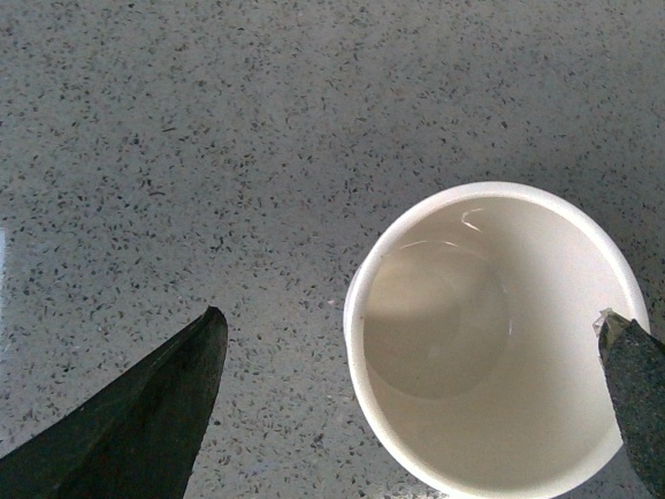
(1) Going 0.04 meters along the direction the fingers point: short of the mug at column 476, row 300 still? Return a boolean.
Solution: True
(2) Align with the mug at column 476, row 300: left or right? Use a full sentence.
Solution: The mug at column 476, row 300 lies to the gripper's right.
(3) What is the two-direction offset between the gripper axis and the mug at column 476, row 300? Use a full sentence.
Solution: It's 0.043 meters right and 0.069 meters down.
